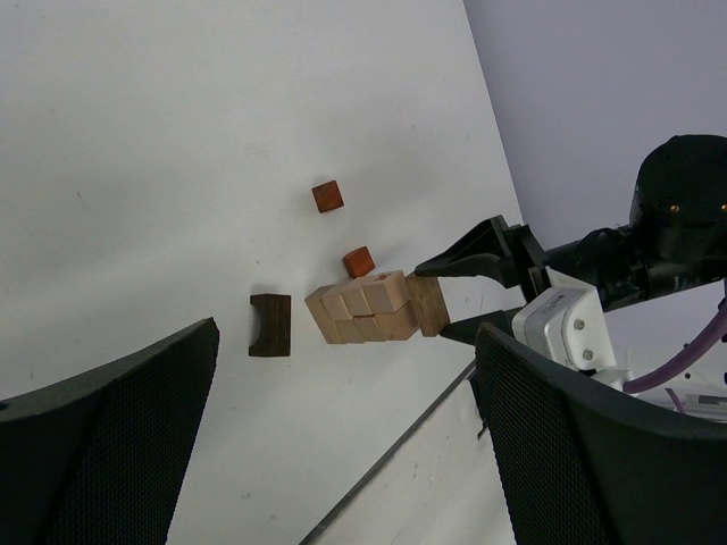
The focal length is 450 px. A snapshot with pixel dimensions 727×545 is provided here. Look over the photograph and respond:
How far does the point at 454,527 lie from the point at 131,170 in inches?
24.71

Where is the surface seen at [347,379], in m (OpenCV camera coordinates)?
(-0.017, 0.122, 0.518)

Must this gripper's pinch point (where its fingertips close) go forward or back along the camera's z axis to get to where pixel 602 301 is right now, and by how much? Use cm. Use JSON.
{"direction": "forward", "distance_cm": 15.7}

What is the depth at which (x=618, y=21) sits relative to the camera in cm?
69.4

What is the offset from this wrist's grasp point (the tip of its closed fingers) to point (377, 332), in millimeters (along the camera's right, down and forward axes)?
(22, 38, 289)

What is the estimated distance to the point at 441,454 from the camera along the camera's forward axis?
622 mm

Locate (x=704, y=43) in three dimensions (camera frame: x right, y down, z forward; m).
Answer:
(0.501, -0.339, 0.644)

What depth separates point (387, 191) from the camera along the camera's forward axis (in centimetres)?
60.2

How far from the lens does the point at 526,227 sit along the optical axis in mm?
354

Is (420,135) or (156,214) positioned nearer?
(156,214)

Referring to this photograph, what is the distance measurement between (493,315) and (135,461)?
34.2 centimetres

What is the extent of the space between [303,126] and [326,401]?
31.2 cm

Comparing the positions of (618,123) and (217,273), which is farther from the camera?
(618,123)

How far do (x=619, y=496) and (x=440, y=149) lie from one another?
683 millimetres

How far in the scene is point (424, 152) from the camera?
670 mm

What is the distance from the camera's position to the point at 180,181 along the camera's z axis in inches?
15.76

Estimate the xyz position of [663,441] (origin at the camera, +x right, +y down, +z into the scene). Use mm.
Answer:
(38, 21, 55)

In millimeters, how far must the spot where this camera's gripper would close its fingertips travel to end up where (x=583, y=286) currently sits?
171

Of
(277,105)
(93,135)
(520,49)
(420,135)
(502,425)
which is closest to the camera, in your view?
(502,425)

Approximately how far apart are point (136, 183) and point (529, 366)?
369mm

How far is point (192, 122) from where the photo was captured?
0.414 m

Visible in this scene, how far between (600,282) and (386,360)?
31.4 cm

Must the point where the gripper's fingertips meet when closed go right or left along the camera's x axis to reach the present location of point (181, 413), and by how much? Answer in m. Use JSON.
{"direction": "left", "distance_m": 0.043}

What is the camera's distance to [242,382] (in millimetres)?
425

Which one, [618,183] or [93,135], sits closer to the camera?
[93,135]

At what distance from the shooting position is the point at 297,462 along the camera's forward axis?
459 mm

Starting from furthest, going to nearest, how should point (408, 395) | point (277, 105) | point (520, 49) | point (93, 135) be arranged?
point (520, 49) > point (408, 395) > point (277, 105) > point (93, 135)
